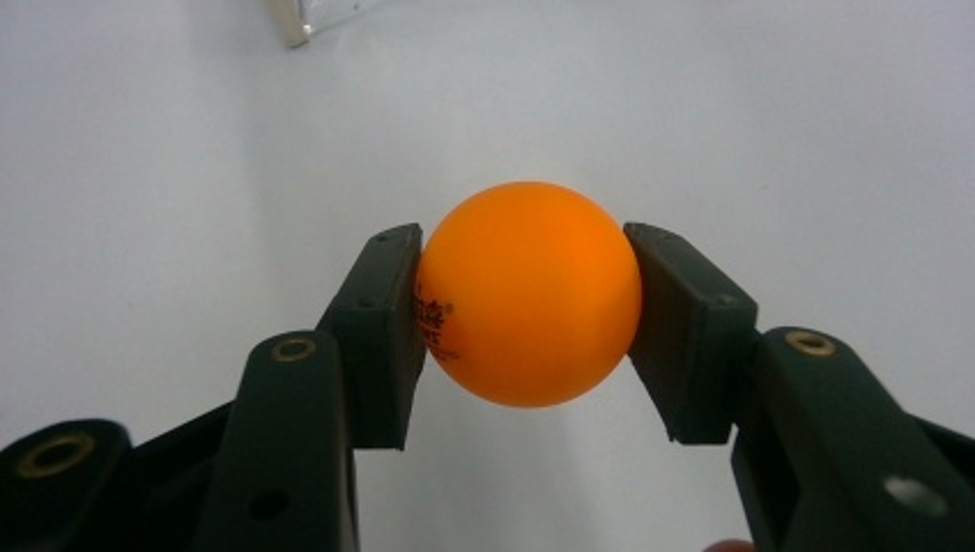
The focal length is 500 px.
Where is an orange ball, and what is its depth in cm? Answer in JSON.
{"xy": [530, 270], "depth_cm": 8.4}
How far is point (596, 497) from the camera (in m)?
0.183
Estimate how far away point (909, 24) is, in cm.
20.2
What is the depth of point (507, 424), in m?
0.189
